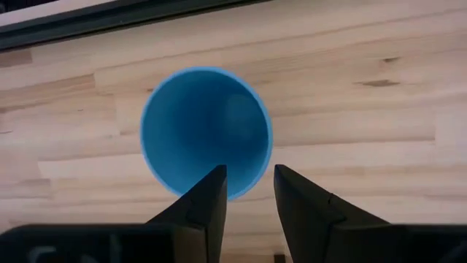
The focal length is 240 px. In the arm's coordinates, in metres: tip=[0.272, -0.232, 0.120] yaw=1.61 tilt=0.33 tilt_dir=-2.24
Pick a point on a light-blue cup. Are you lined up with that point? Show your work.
Light-blue cup: pixel (206, 128)
Going straight down, the gripper lands at: (275, 134)
Gap right in the picture ≈ -0.063 m
Gap up in the picture ≈ 0.006 m
Picture right, in the arm's axes = (cos(yaw), sin(yaw)) = (cos(1.61), sin(1.61)) = (-0.039, 0.999)
Picture up, in the arm's axes = (-sin(yaw), cos(yaw)) = (-0.999, -0.039)
Move = gap right × picture right + gap up × picture up = -0.063 × (-0.039, 0.999) + 0.006 × (-0.999, -0.039) = (-0.004, -0.063) m
Goal = tip + move = (0.272, -0.232) + (-0.004, -0.063) = (0.268, -0.295) m
Distance to move = √((-0.004)² + (-0.063)²) = 0.063 m
Lined up (within 0.02 m)? 0.063 ≥ 0.02, so no
